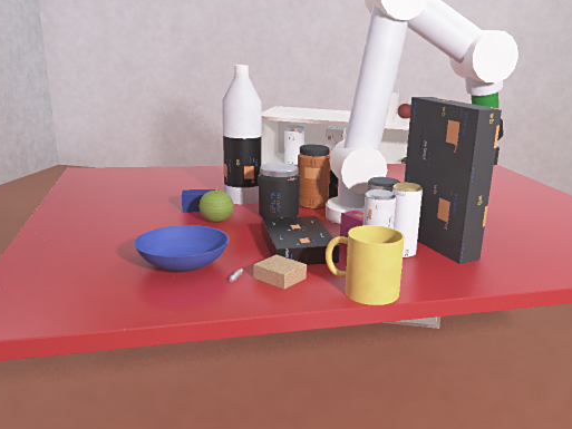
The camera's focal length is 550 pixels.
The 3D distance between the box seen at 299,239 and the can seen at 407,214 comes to 20.0 cm.
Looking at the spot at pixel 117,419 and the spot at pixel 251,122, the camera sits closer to the spot at pixel 251,122.
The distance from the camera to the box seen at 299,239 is 99.3 cm.
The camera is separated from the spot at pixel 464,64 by 109.3 cm.
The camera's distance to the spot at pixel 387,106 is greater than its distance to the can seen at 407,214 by 16.1 cm.
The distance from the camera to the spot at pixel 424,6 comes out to 105.4 cm.
